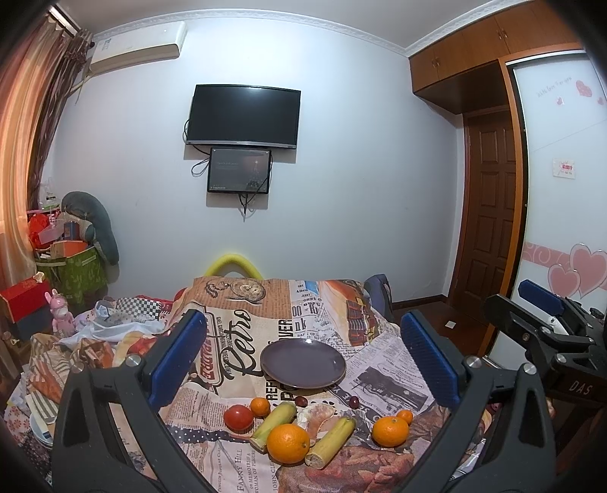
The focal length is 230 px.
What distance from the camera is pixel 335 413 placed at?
34.7cm

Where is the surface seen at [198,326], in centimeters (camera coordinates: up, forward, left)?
(-4.2, 10.5, 5.4)

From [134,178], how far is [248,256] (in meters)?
1.01

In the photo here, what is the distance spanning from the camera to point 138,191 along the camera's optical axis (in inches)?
50.21

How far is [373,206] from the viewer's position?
5.784 feet

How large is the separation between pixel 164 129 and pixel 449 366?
1.76m

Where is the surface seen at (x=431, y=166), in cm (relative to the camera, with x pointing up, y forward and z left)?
(72.7, 185.6, -118.4)

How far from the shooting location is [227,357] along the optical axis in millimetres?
478

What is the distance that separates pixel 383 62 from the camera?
1526 millimetres

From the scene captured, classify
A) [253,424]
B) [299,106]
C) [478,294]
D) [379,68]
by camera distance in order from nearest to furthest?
[253,424] → [299,106] → [379,68] → [478,294]

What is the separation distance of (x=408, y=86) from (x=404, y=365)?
221.6cm

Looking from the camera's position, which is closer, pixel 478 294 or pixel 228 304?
pixel 228 304

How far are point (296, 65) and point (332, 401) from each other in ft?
6.35

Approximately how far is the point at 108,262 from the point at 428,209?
8.916 feet

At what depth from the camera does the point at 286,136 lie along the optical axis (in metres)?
1.42

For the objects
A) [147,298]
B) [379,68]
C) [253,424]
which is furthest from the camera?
[379,68]

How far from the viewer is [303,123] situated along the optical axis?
1.50 metres

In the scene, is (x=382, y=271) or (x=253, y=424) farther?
(x=382, y=271)

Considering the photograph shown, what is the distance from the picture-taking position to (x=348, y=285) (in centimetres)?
92.5

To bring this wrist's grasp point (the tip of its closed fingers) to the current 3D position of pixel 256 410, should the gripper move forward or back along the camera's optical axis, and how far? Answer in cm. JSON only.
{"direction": "forward", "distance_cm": 19.5}

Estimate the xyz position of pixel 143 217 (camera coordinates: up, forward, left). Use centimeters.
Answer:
(18.5, 131.9, 110.4)

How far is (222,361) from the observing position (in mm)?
464

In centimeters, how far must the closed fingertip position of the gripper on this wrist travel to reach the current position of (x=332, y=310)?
65.4

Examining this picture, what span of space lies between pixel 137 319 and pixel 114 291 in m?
1.00

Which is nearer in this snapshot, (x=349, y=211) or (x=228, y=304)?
(x=228, y=304)

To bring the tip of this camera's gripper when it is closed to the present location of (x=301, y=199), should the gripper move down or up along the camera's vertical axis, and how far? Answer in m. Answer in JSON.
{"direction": "up", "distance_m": 0.349}

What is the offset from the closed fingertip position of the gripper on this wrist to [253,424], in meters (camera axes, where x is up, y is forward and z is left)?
(-0.279, 0.178, 0.088)
